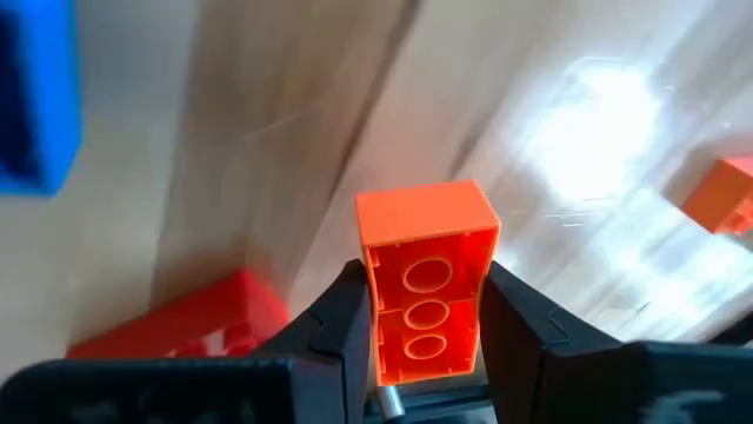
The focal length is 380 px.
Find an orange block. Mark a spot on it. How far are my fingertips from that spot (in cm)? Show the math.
Where the fingertips would meet: at (420, 278), depth ~ 10.9 cm
Orange block: at (425, 283), depth ~ 9.0 cm
Ahead = object depth - fingertip depth = 9.0 - 10.9 = -1.9 cm
Right of the fingertips ~ -0.1 cm
Down from the fingertips ~ -0.2 cm
Total distance = sqrt(ahead**2 + right**2 + down**2) = sqrt((-1.9)**2 + (-0.1)**2 + (-0.2)**2) = 1.9 cm
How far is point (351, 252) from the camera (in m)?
0.139
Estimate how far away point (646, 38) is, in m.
0.118
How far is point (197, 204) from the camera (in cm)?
10.4
